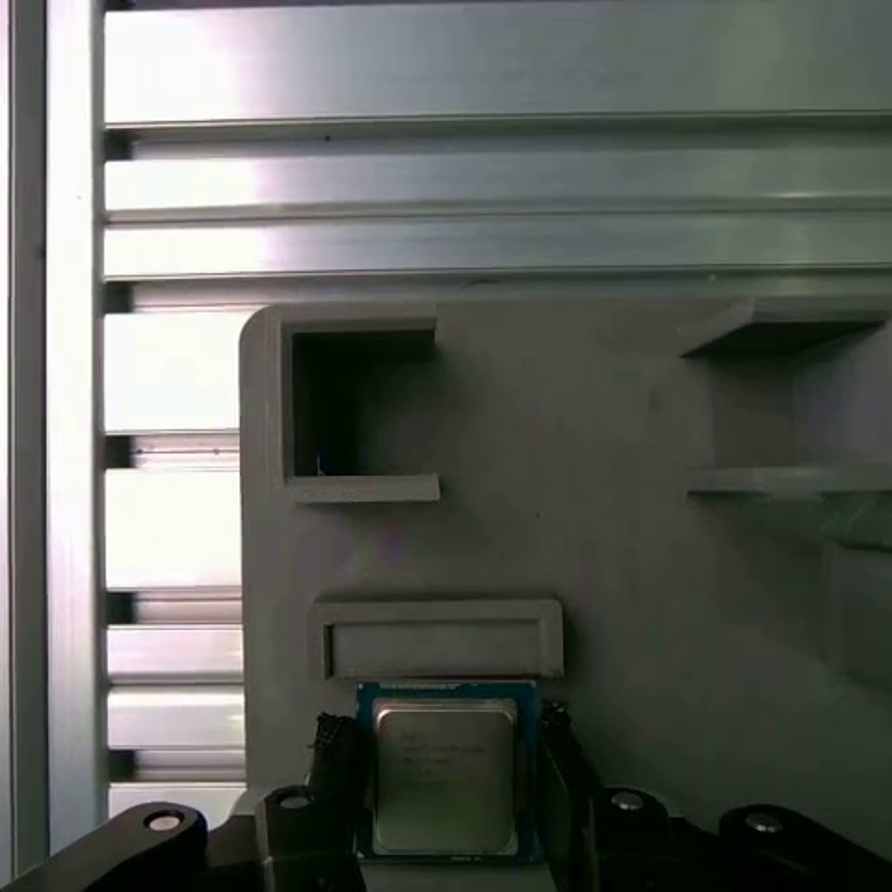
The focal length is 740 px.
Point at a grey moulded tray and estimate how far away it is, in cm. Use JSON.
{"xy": [814, 380], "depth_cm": 16.6}
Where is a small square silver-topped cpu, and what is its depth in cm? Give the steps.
Pixel: (443, 751)
Opposite edges: (446, 699), (446, 855)
Size in pixels = 855 − 699 = 156 px
Actual size ≈ 3.2 cm
Depth = focal length × actual size ÷ size in pixels = 740 × 3.2 ÷ 156 = 15.2 cm
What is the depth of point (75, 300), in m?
0.189
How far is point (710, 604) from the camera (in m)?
0.178
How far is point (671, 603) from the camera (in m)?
0.178
